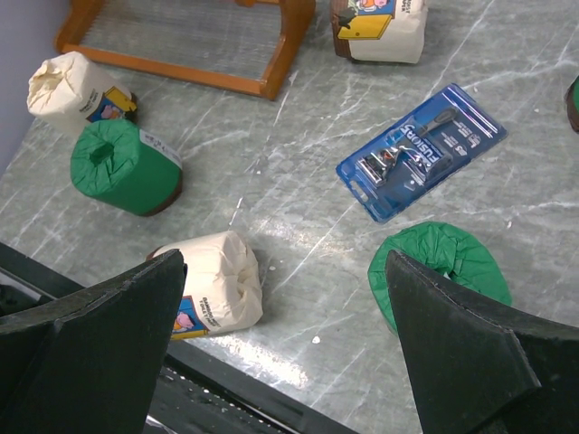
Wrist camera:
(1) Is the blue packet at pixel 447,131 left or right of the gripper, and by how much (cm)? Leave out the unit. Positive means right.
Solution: +19.8
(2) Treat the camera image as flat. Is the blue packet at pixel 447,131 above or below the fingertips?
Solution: above
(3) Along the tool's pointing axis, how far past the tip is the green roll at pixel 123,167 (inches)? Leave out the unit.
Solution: 9.8
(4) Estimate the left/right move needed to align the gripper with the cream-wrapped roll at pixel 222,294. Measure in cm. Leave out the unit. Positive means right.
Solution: -7.3
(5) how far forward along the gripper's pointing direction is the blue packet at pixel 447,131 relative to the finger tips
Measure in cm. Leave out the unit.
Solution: 29.6
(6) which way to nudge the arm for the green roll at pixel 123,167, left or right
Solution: left
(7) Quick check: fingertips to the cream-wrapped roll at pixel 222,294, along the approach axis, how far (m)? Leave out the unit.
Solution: 0.092
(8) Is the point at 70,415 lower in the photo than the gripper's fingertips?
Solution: yes
